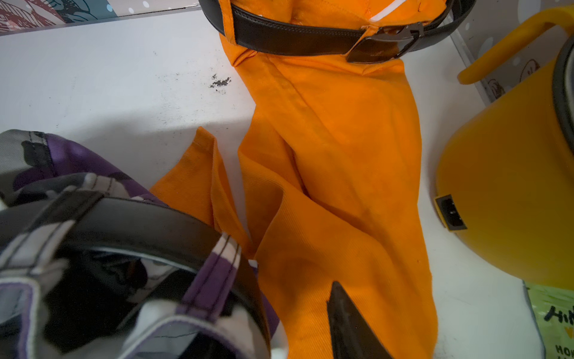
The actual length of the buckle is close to 8.7 cm.
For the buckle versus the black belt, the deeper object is the buckle.
